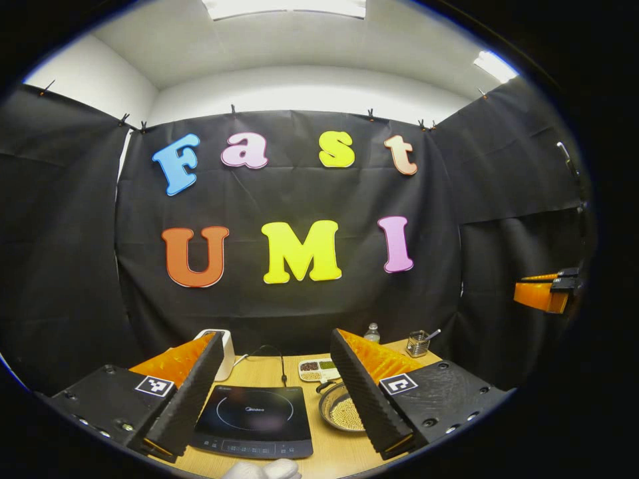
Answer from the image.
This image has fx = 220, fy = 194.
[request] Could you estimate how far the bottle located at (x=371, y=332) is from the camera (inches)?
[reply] around 25.3 inches
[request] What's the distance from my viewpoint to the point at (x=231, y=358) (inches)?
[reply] around 24.2 inches
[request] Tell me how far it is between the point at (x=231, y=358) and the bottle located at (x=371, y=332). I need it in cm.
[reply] around 50.5 centimeters
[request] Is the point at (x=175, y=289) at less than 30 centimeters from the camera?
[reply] no
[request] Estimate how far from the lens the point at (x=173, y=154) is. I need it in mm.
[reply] around 770 millimeters
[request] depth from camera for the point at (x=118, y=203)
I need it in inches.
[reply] around 26.3 inches
